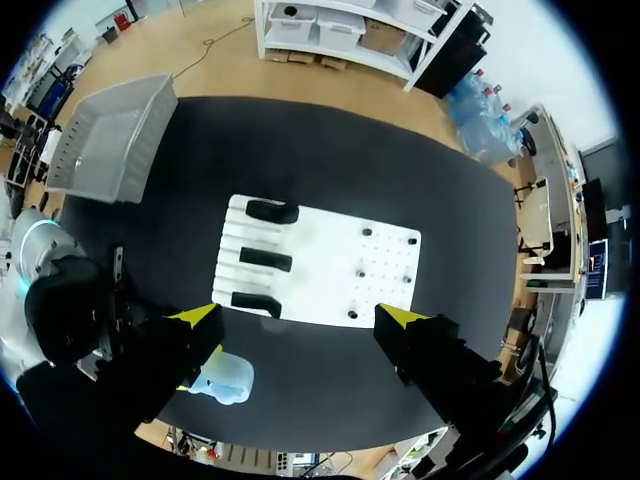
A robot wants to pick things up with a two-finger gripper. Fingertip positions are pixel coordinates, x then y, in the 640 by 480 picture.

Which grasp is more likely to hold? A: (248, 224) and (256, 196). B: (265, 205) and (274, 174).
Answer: A

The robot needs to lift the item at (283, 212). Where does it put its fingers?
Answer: [[268, 231], [275, 198]]

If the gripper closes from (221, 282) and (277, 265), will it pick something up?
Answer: No

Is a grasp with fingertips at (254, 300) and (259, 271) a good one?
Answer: No

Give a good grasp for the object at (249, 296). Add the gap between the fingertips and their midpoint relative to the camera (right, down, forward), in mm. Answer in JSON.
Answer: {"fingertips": [[255, 314], [260, 286]], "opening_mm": 41, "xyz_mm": [-65, 89, 264]}

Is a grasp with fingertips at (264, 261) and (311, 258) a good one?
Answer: No

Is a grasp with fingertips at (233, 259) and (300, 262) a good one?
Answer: Yes

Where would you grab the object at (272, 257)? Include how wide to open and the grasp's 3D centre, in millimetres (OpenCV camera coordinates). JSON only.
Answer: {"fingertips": [[263, 273], [269, 243]], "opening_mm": 41, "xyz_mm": [-52, 33, 271]}

